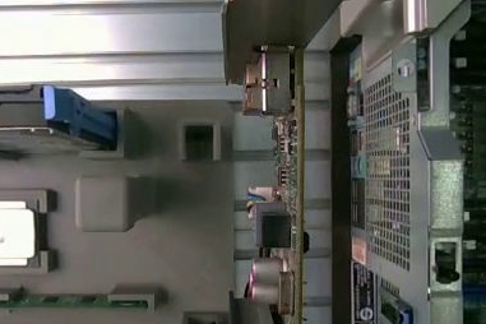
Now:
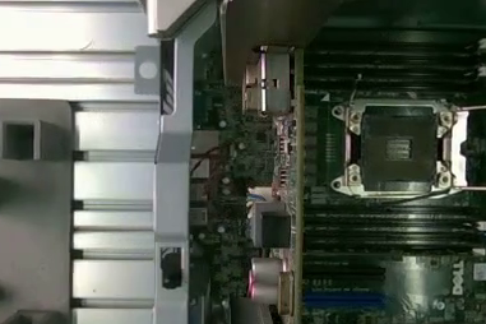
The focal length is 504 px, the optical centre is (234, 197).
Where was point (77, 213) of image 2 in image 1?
[237, 214]
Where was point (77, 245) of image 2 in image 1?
[238, 246]
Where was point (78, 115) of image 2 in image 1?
[237, 115]
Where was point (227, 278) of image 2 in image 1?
hidden
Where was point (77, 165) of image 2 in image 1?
[237, 165]
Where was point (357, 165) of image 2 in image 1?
out of view
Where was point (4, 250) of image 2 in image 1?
[167, 253]
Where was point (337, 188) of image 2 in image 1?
out of view
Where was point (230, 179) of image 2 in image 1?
hidden
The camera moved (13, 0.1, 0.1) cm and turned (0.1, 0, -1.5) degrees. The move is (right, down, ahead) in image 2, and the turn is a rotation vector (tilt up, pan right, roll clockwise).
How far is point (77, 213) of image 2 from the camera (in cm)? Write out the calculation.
Same point in image 1: (237, 214)
Lens distortion: small
With the camera's turn undone = (237, 214) rotated by (-0.1, 0, 1.5) degrees = (237, 215)
Disparity in x = 237 - 77 = 160 px
Pixels from centre = 237 - 234 = 3 px
Depth = (focal length · move right - pixels from centre · move ahead) / disparity = (504 · 13 - 3 · 0.1) / 160 = (6552 - 0.3) / 160 = 6551.7 / 160 = 40.9 cm
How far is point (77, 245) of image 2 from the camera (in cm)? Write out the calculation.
Same point in image 1: (238, 246)
Lens distortion: small
With the camera's turn undone = (238, 246) rotated by (-0.1, 0, 1.5) degrees = (237, 247)
Disparity in x = 237 - 77 = 160 px
Pixels from centre = 237 - 234 = 3 px
Depth = (focal length · move right - pixels from centre · move ahead) / disparity = (504 · 13 - 3 · 0.1) / 160 = (6552 - 0.3) / 160 = 6551.7 / 160 = 40.9 cm
